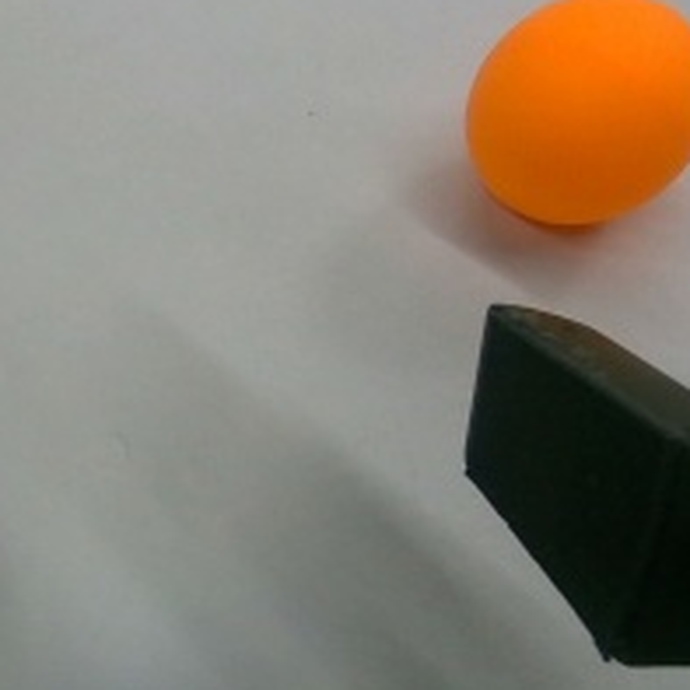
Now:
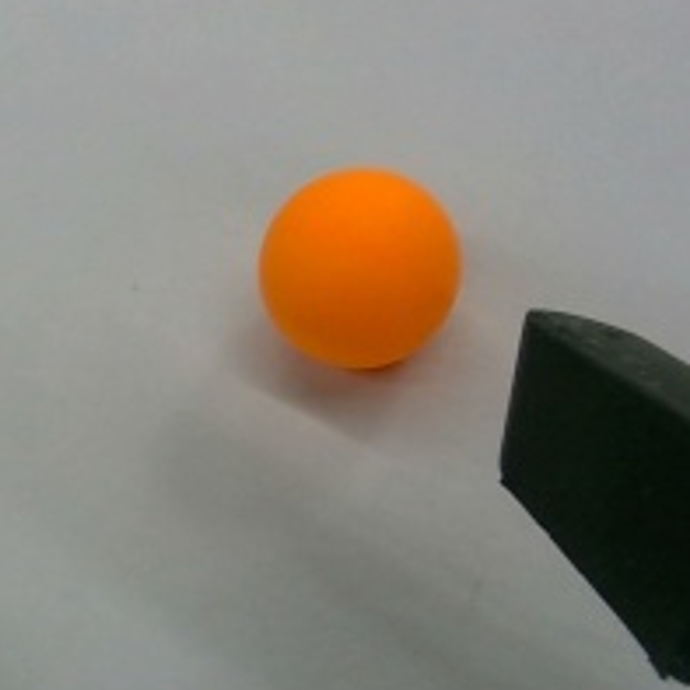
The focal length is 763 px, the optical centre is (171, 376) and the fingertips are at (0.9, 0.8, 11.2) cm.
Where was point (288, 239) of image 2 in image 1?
[506, 76]
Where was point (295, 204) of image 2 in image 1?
[523, 33]
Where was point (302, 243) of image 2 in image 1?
[521, 81]
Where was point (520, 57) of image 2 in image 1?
out of view
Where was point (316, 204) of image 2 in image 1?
[547, 36]
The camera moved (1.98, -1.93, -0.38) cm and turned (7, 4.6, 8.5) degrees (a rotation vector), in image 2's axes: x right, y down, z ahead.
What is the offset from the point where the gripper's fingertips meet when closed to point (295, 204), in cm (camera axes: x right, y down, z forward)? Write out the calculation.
Same point in image 1: (523, 33)
Lens distortion: small
With the camera's turn undone = (523, 33) rotated by (-7, -4.6, -8.5) degrees = (394, 108)
Disparity in x = 394 − 295 = 99 px
Pixels from centre = 394 − 171 = 223 px
Depth = (focal length × move right − pixels from centre × move ahead) / disparity = (763 × 1.98 − 223 × (-0.38)) / 99 = (1510.74 − (-84.74)) / 99 = 1595.48 / 99 = 16.1 cm
Right of the camera = (x − centre x) × depth / focal length = (295 − 171) × 16.1 / 763 = 2.6 cm
Down from the camera = (y − centre y) × depth / focal length = (204 − 376) × 16.1 / 763 = -3.6 cm
Offset = (right, down, depth) − fingertips = (2.6, -3.6, 16.1) − (0.9, 0.8, 11.2) = (1.7, -4.4, 4.9) cm
Between the fingers? no
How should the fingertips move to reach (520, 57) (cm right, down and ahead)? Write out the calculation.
Same point in image 1: out of view, so can't triangulate
Depth by eye ≈ 21.0 cm
Right of the camera ≈ 9.7 cm
Down from the camera ≈ -8.9 cm
Offset = (right, down, depth) − fingertips = (9.7, -8.9, 21.0) − (0.9, 0.8, 11.2) = (8.8, -9.7, 9.8) cm
Between the fingers? no
